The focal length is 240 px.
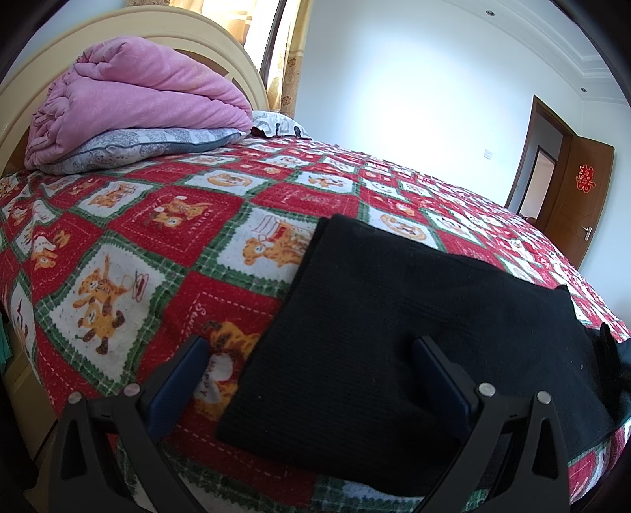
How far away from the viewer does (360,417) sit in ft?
0.228

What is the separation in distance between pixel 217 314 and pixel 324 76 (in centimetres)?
246.8

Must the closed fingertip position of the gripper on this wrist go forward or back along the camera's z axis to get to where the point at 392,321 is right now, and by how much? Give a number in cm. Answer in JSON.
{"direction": "back", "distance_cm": 2.7}

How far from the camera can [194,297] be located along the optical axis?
11.7cm

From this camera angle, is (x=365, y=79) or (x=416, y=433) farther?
(x=365, y=79)

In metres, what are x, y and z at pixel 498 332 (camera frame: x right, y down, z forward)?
(0.109, 0.035, 0.103)

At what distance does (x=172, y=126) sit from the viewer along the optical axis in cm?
33.8

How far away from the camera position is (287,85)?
54.06 inches

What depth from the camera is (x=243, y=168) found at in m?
0.308

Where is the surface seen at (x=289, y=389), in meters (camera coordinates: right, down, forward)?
(-0.006, 0.040, 0.074)

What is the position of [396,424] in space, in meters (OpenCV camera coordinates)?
(0.031, 0.055, 0.068)

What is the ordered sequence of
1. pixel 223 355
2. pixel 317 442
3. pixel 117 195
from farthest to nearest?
pixel 117 195 > pixel 223 355 > pixel 317 442

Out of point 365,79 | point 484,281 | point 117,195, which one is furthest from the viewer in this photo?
point 365,79

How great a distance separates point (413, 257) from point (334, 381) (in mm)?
88

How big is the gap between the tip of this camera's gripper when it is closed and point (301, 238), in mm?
69

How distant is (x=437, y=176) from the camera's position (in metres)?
2.025

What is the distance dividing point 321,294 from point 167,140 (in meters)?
0.386

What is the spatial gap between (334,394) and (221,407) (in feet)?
0.151

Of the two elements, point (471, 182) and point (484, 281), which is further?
point (471, 182)

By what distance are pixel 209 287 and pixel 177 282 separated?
0.020m

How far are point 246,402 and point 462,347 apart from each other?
101 millimetres

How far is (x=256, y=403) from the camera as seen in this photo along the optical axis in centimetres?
6.8

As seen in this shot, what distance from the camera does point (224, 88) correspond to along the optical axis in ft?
1.393

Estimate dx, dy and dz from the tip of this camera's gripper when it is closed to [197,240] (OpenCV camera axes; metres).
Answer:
(-0.074, -0.055, 0.020)

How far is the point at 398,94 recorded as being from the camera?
169.8cm

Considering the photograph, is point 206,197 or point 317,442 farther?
point 206,197

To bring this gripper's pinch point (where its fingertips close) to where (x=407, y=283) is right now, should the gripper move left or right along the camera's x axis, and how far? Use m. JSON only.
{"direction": "right", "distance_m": 0.052}
